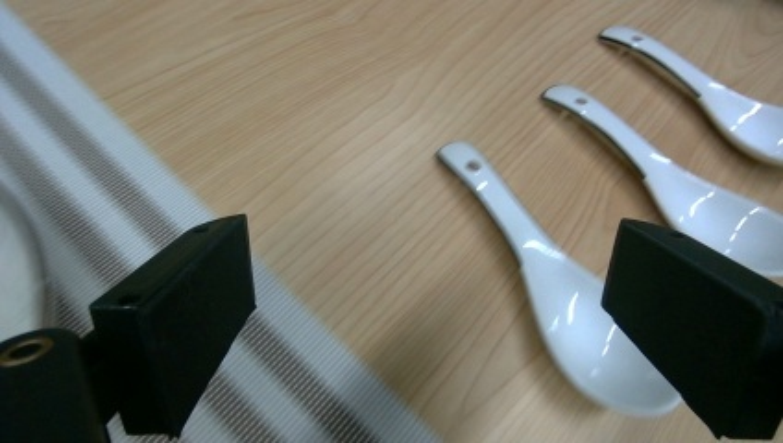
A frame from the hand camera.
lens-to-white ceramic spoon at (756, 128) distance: 0.206 m
